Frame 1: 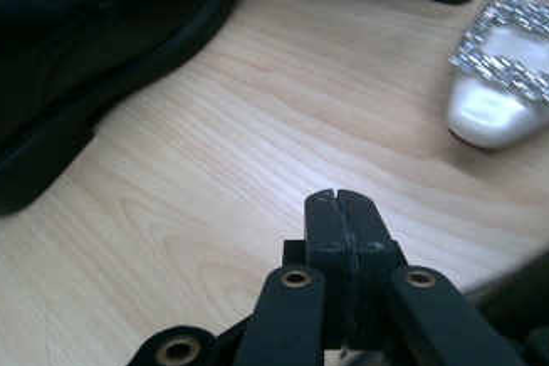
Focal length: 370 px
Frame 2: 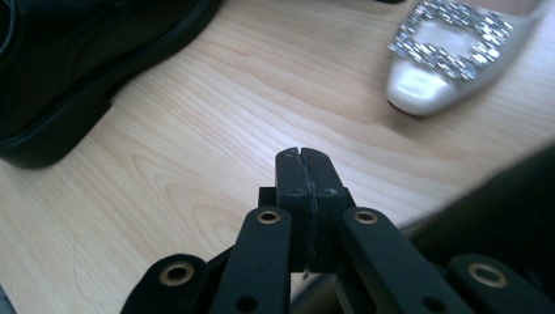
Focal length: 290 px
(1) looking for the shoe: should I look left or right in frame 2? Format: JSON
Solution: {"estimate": "left"}
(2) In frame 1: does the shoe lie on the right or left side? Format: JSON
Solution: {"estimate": "left"}
